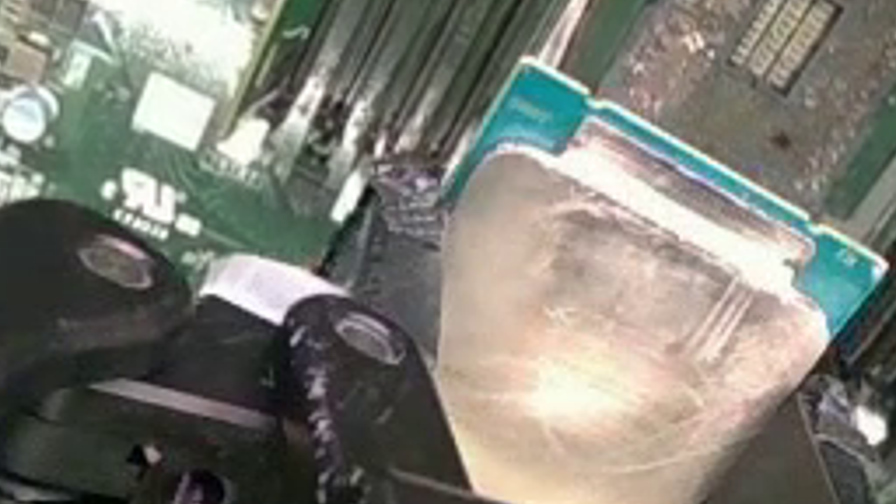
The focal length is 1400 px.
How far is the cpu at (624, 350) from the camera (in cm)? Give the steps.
True size ~ 3.9 cm
Edge pixels: (442, 244), (754, 426)
Apparent size = sqrt((754 - 442)**2 + (426 - 244)**2) = 361 px
Distance from the camera = focal length * true size / apparent size = 1400 * 3.9 / 361 = 15.1 cm
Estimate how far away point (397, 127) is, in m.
0.264
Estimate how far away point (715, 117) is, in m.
0.263
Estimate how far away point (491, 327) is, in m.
0.142
